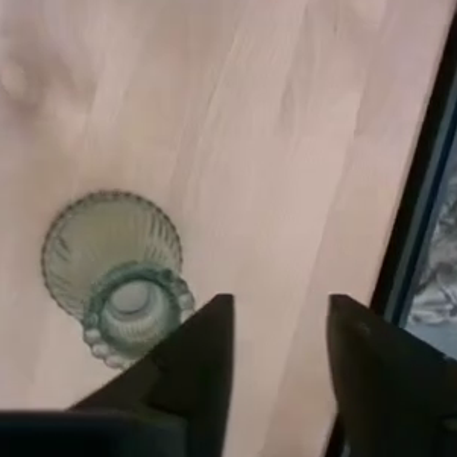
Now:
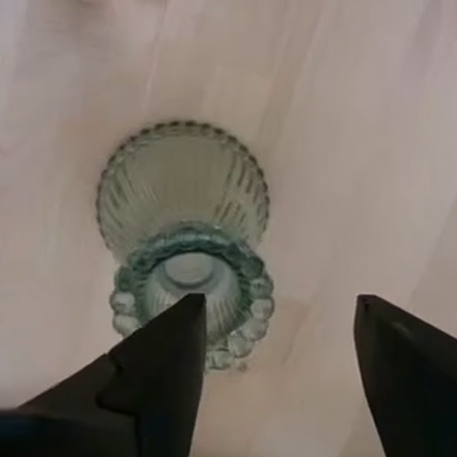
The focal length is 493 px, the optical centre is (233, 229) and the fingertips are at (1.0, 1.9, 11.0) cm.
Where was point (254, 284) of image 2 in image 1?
[181, 300]
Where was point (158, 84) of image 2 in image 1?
[87, 164]
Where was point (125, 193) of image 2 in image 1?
[70, 247]
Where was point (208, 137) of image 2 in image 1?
[131, 201]
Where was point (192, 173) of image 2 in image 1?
[123, 228]
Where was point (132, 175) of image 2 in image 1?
[75, 233]
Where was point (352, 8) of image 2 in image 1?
[231, 100]
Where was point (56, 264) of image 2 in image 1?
[7, 317]
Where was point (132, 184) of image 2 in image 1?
[76, 240]
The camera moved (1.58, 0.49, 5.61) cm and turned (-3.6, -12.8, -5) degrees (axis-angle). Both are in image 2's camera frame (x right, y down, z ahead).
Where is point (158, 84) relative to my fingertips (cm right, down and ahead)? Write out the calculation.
Match in image 1: (87, 164)
Lens distortion: small
Corrected for the turn = (87, 164) rotated by (3.6, 12.8, 5) degrees = (207, 128)
Disparity in x = 207 − 158 = 49 px
Pixels from centre = 207 − 233 = -26 px
Depth = (focal length × move right − pixels from centre × move ahead) ÷ disparity = (493 × 1.58 − (-26) × 5.61) ÷ 49 = (778.94 − (-145.86)) ÷ 49 = 924.8 ÷ 49 = 18.9 cm
Right of the camera = (x − centre x) × depth ÷ focal length = (158 − 233) × 18.9 ÷ 493 = -2.9 cm
Down from the camera = (y − centre y) × depth ÷ focal length = (84 − 229) × 18.9 ÷ 493 = -5.6 cm
Offset = (right, down, depth) − fingertips = (-2.9, -5.6, 18.9) − (1.0, 1.9, 11.0) = (-3.9, -7.5, 7.9) cm
Between the fingers? no
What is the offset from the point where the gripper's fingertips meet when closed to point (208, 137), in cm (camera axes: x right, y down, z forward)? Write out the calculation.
Match in image 1: (131, 201)
Lens distortion: small
Corrected for the turn = (131, 201) rotated by (3.6, 12.8, 5) degrees = (246, 167)
Disparity in x = 246 − 208 = 38 px
Pixels from centre = 246 − 233 = 13 px
Depth = (focal length × move right − pixels from centre × move ahead) ÷ disparity = (493 × 1.58 − 13 × 5.61) ÷ 38 = (778.94 − 72.93) ÷ 38 = 706.01 ÷ 38 = 18.6 cm
Right of the camera = (x − centre x) × depth ÷ focal length = (208 − 233) × 18.6 ÷ 493 = -0.9 cm
Down from the camera = (y − centre y) × depth ÷ focal length = (137 − 229) × 18.6 ÷ 493 = -3.5 cm
Offset = (right, down, depth) − fingertips = (-0.9, -3.5, 18.6) − (1.0, 1.9, 11.0) = (-1.9, -5.4, 7.6) cm
Between the fingers? no
